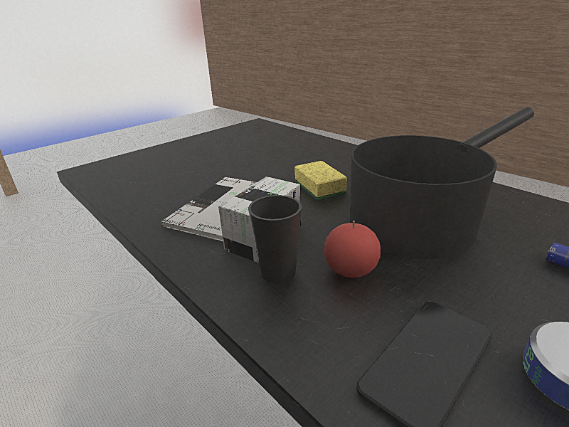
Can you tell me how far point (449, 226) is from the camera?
1.631 ft

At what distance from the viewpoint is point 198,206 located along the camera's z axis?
0.67 m

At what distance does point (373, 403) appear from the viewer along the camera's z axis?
0.33 m

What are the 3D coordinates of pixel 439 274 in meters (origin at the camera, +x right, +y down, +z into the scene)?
(0.203, 0.080, 0.493)

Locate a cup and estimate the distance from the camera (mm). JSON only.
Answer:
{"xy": [276, 235], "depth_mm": 444}

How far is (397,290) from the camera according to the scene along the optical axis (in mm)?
469

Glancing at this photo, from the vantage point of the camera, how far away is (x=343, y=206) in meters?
0.67

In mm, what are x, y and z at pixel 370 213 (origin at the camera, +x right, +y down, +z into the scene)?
(122, 1, 533)

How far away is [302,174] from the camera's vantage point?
2.365 feet

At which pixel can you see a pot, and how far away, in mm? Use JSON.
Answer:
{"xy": [421, 206], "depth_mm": 483}

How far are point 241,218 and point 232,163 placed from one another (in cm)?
38.7

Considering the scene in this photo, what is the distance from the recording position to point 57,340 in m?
1.67

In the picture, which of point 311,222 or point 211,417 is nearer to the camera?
point 311,222

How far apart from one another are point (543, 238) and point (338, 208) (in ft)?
1.02

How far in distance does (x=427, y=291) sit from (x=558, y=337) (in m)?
0.14

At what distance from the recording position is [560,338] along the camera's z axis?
0.35 metres

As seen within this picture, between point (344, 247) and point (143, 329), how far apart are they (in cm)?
151.5

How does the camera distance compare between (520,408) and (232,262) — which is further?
(232,262)

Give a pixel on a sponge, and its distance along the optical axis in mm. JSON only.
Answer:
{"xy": [321, 180], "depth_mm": 683}

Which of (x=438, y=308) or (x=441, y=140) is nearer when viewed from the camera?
(x=438, y=308)
